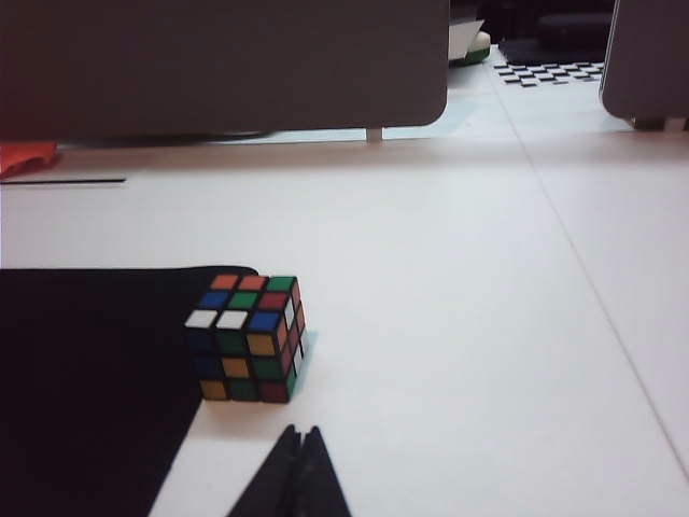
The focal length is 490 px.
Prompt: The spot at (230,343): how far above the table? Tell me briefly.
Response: It's 4.7 cm up.

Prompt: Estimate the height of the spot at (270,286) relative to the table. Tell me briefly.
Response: It's 5.8 cm up.

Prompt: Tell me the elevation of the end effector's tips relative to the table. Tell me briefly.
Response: I'd estimate 15.5 cm.

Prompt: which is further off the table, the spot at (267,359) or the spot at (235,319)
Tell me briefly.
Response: It's the spot at (235,319).

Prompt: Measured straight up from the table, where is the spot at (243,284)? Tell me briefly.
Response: It's 5.8 cm up.

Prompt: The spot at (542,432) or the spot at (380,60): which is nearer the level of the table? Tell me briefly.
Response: The spot at (542,432) is lower.

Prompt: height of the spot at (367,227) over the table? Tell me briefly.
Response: Its height is 0.0 cm.

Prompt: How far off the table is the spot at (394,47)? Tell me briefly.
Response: Its height is 12.8 cm.

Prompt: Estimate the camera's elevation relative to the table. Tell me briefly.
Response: It's 23.6 cm up.

